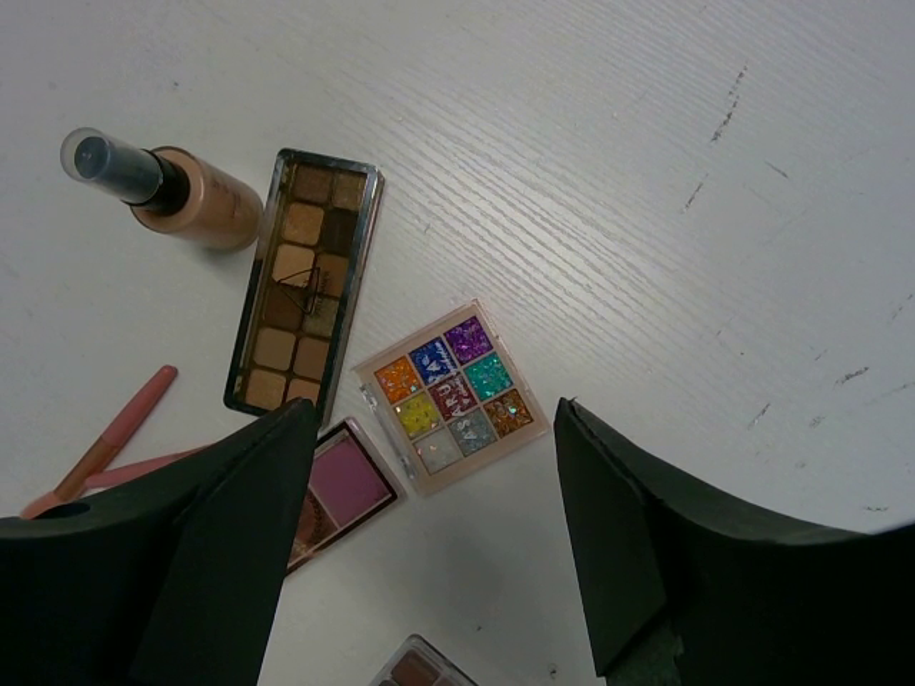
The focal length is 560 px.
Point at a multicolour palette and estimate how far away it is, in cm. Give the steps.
Position in the image: (446, 392)
Endpoints: (415, 334), (486, 463)
Apparent size = √((486 − 415)² + (463 − 334)²) = 147 px
True size ≈ 6.9 cm
Depth = focal length × true size / apparent size = 560 × 6.9 / 147 = 26.3 cm
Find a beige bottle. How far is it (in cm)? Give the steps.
Position in the image: (179, 196)
Endpoints: (61, 158), (258, 217)
Apparent size = √((258 − 61)² + (217 − 158)²) = 206 px
True size ≈ 8.8 cm
Depth = focal length × true size / apparent size = 560 × 8.8 / 206 = 23.9 cm
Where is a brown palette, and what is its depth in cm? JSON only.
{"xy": [322, 203], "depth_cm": 27.1}
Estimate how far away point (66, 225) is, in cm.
29.2
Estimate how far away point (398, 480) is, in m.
0.271
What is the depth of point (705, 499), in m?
0.084
